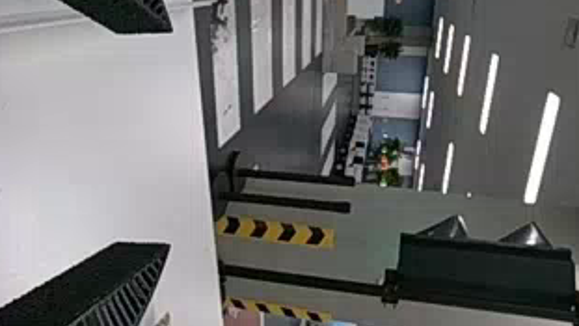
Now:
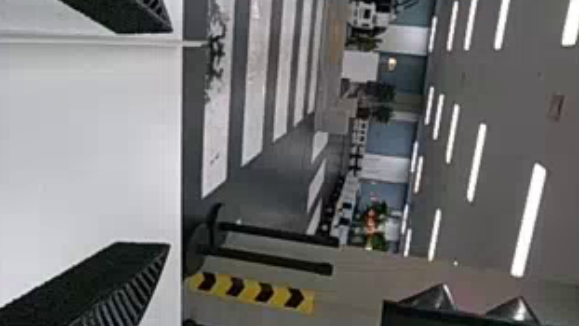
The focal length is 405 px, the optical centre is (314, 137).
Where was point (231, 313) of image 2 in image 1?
[257, 253]
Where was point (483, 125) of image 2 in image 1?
[495, 56]
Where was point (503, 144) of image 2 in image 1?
[516, 74]
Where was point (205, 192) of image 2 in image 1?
[222, 142]
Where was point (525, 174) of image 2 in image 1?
[539, 103]
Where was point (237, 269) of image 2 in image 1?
[259, 212]
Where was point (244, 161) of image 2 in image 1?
[256, 108]
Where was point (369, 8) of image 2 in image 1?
out of view
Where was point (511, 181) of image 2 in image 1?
[523, 111]
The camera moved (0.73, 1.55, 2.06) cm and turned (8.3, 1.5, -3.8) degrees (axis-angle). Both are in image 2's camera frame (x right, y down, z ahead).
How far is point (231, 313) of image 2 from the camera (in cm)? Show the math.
In image 1: (257, 253)
Lens distortion: small
Corrected for the turn = (257, 253) rotated by (-8.3, -1.5, 3.8) degrees = (233, 316)
Shift in y = 316 - 313 = 3 px, too small to triangulate
Depth: about 252.0 cm
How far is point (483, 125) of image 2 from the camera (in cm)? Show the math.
In image 1: (495, 56)
Lens distortion: small
Corrected for the turn = (495, 56) rotated by (-8.3, -1.5, 3.8) degrees = (483, 128)
Shift in y = 128 - 125 = 3 px, too small to triangulate
Depth: about 625.9 cm
